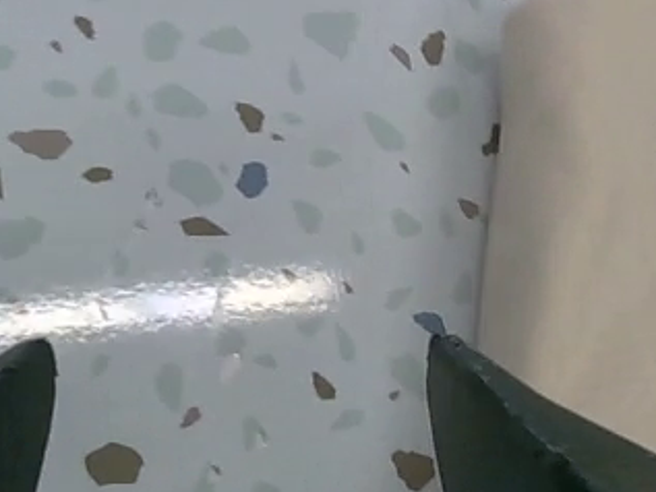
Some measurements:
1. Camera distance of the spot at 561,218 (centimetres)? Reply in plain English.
The range from the camera to the spot at 561,218 is 29.8 centimeters.
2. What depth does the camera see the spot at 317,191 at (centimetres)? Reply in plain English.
From the viewpoint of this photo, the spot at 317,191 is 32.5 centimeters away.
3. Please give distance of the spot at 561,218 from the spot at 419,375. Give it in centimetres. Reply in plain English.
The spot at 561,218 and the spot at 419,375 are 8.3 centimeters apart.
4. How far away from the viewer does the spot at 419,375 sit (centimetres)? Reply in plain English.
The photo places the spot at 419,375 at a depth of 32.5 centimeters.
